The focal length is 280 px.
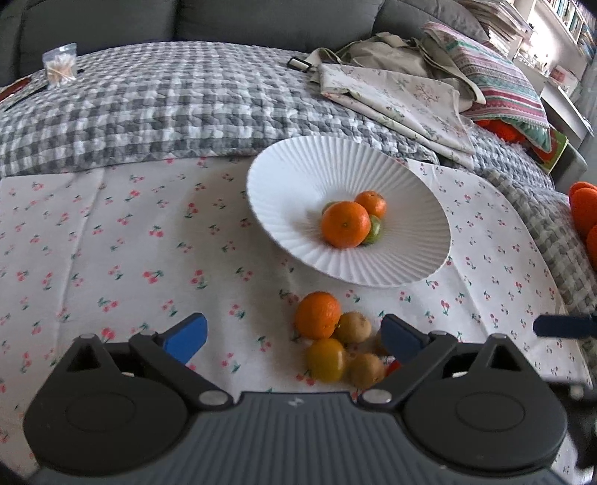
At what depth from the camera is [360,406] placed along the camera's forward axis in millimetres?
59

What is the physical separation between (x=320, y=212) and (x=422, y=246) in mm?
111

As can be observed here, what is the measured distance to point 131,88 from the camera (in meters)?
0.281

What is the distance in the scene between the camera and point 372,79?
47.4cm

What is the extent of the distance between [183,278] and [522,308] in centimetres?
39.0

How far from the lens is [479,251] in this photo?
1.018 feet

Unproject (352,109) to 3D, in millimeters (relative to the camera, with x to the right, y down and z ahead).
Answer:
(88, -211, 374)

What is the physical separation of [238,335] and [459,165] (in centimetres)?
44.6

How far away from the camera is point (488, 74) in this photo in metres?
0.450

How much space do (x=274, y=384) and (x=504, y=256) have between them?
1.129 ft

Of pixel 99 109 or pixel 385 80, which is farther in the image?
pixel 385 80

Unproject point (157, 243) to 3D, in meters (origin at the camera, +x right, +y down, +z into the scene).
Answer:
(-0.124, -0.007, 0.230)

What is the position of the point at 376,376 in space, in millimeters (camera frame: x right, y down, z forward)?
(58, 90, 177)

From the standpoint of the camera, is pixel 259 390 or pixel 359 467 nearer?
pixel 359 467

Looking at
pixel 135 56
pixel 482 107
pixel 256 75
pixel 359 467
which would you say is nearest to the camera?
pixel 359 467

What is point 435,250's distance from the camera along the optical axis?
24.5 cm

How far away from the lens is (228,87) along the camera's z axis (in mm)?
326

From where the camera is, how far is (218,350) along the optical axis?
0.185 meters

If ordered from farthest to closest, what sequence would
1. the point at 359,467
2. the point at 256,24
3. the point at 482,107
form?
the point at 256,24
the point at 482,107
the point at 359,467

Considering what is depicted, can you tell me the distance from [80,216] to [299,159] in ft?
0.830

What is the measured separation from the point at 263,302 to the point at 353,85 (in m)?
0.404

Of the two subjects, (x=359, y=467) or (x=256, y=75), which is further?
(x=256, y=75)

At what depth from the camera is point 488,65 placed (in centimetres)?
45.4
